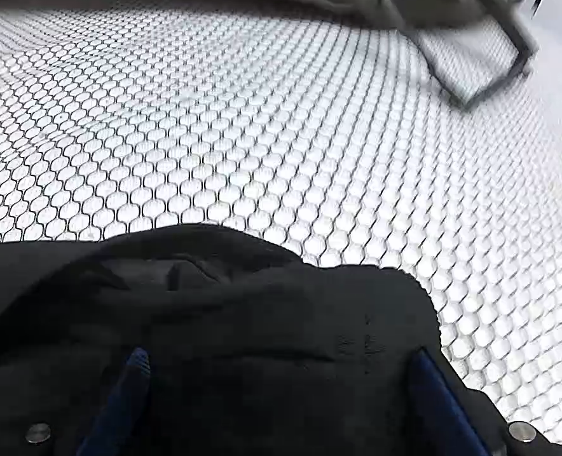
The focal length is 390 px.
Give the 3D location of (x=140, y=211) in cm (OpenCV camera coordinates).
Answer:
(-6.1, -0.8, 16.3)

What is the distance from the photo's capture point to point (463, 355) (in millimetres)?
141

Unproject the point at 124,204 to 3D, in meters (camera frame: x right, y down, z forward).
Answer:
(-0.069, -0.011, 0.164)

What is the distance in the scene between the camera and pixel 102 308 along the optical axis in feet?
0.390

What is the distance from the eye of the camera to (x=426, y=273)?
16.5cm

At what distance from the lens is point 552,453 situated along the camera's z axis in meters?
0.060

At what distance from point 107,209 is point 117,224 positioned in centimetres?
1.1

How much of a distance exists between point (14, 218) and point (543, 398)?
254 mm

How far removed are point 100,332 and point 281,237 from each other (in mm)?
84

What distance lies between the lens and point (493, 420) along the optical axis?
0.244 ft

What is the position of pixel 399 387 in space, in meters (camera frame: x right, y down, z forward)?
(0.037, 0.049, 0.110)

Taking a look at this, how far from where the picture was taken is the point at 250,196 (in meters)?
0.177

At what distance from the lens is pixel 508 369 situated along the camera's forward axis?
13.9 cm

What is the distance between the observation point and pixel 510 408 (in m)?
0.128

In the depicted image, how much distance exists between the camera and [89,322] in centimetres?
11.6
